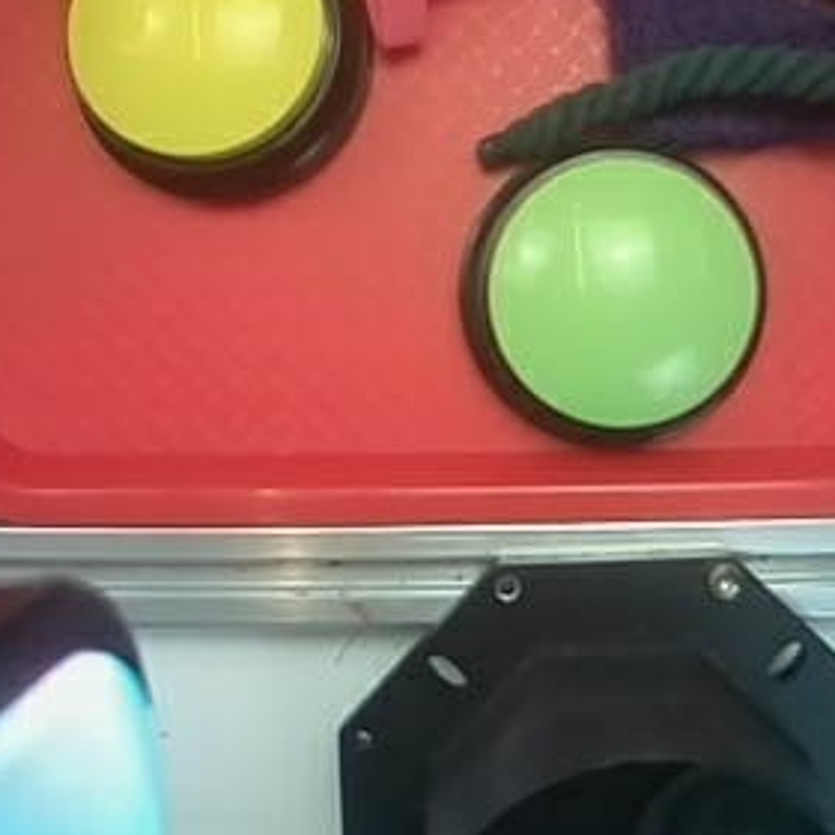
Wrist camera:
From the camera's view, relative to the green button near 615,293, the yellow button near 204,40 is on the left.
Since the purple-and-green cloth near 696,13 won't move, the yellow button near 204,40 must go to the right in the image to meet it.
